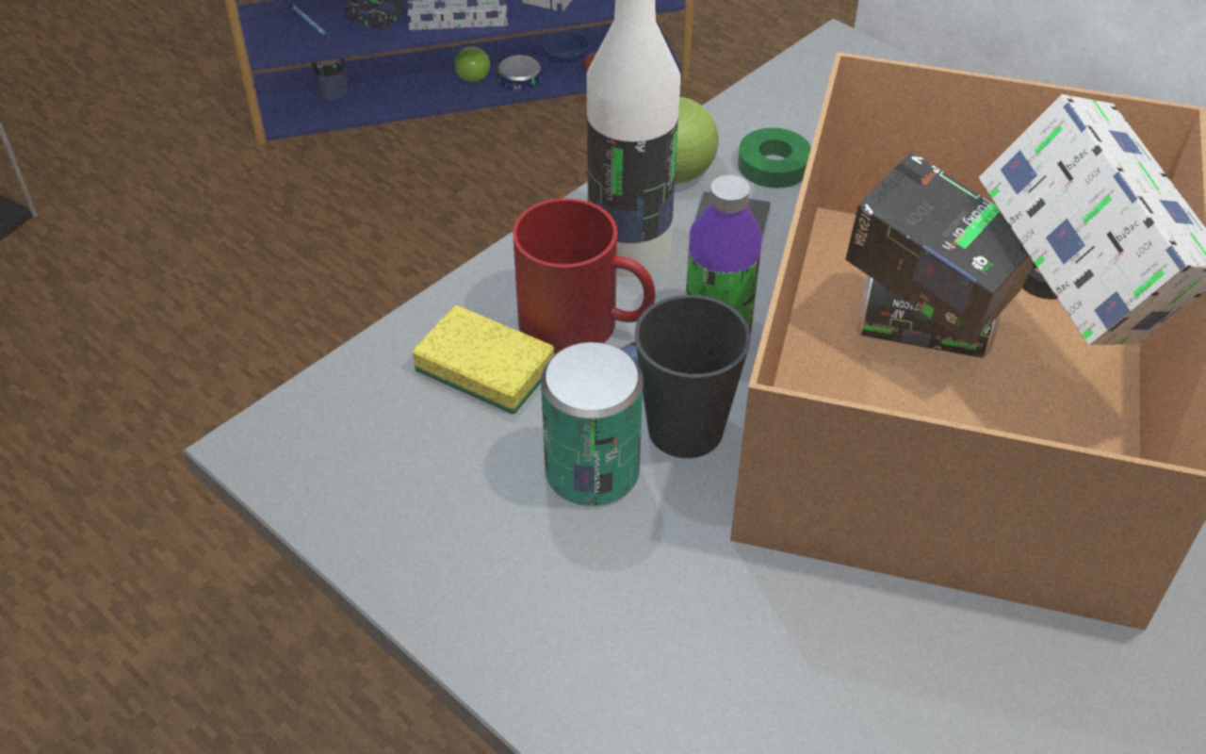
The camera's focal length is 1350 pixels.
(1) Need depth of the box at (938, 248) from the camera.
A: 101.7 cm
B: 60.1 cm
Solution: A
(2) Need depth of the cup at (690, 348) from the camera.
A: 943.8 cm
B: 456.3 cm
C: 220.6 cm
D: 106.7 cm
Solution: D
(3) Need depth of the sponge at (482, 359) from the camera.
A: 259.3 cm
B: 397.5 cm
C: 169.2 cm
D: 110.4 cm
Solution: D
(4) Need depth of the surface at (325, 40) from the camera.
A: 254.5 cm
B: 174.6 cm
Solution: A
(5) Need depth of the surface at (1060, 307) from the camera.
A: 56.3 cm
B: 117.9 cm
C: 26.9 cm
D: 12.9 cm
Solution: B
